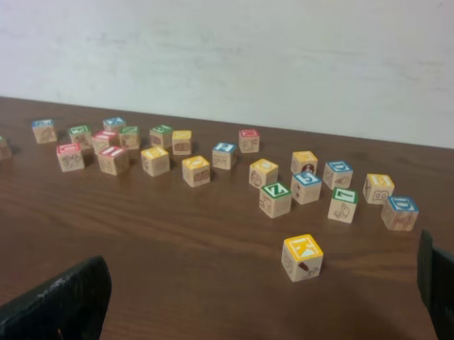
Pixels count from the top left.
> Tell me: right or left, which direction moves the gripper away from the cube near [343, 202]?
left
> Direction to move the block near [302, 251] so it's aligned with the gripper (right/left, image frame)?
left
